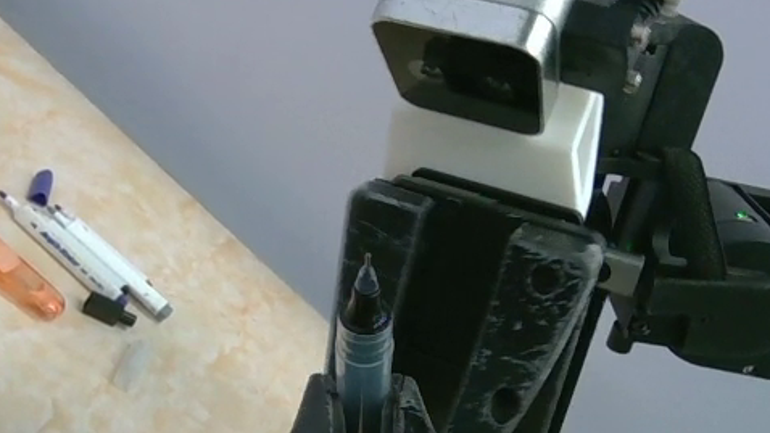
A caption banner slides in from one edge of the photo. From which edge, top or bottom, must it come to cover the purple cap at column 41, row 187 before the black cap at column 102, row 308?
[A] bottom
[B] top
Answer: [B]
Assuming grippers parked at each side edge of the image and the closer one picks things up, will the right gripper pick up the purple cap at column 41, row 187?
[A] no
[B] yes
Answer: [A]
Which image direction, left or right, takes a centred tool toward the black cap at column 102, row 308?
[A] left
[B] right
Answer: [A]
